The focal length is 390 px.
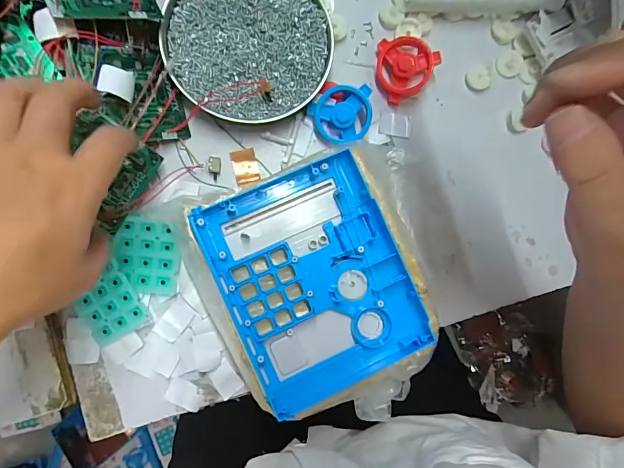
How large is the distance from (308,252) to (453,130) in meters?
0.178

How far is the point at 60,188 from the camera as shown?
0.202 metres

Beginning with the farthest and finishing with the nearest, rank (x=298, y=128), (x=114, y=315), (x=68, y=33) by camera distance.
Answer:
(x=298, y=128), (x=114, y=315), (x=68, y=33)

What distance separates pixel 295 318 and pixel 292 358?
0.032 meters

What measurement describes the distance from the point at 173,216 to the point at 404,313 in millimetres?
195

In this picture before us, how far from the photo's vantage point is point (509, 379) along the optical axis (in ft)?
3.235

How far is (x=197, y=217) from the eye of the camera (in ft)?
0.934

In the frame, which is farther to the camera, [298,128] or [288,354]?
[298,128]

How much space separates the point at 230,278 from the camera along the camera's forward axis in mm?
290

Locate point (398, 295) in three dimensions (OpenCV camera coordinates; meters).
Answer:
(0.068, 0.049, 0.307)

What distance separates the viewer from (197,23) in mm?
323

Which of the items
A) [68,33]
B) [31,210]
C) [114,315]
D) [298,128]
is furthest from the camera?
[298,128]

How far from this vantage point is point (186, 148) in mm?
328

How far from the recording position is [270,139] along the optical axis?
33.6 cm

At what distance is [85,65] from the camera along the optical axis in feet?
0.923

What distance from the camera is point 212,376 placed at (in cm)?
31.8

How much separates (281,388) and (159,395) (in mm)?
104

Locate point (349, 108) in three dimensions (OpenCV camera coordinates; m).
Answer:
(0.032, -0.105, 0.327)

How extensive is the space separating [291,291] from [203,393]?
0.364ft

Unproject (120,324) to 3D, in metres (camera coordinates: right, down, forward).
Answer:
(-0.149, 0.070, 0.303)

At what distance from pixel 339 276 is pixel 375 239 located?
0.131 feet

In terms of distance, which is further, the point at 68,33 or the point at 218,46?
the point at 218,46

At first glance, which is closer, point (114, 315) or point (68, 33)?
point (68, 33)
